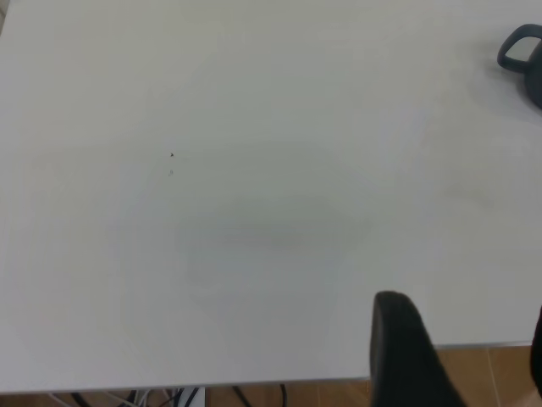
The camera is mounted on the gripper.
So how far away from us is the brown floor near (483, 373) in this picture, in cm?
120.0cm.

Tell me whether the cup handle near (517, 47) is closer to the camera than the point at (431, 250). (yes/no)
no

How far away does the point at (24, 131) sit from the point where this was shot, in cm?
The camera is 57.5cm from the point at (24, 131).

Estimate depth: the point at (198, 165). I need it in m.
It's 0.552m away.

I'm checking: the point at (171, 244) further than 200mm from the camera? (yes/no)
yes

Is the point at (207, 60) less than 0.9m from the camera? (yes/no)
yes

